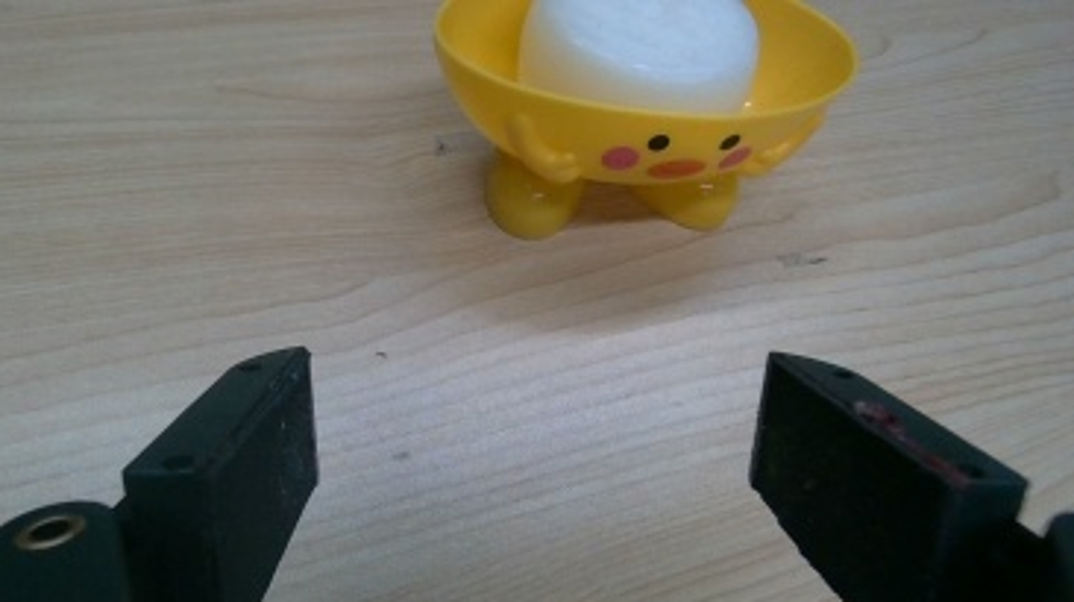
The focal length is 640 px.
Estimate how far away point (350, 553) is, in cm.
15.0
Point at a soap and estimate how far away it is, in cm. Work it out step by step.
Pixel: (652, 54)
Endpoints: (520, 57), (755, 57)
Size in the image = 755 − 520 = 235 px
Actual size ≈ 6.4 cm
Distance from the camera = focal length × actual size ÷ size in the image = 640 × 6.4 ÷ 235 = 17.4 cm
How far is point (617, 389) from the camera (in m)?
0.183
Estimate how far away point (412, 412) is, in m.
0.171
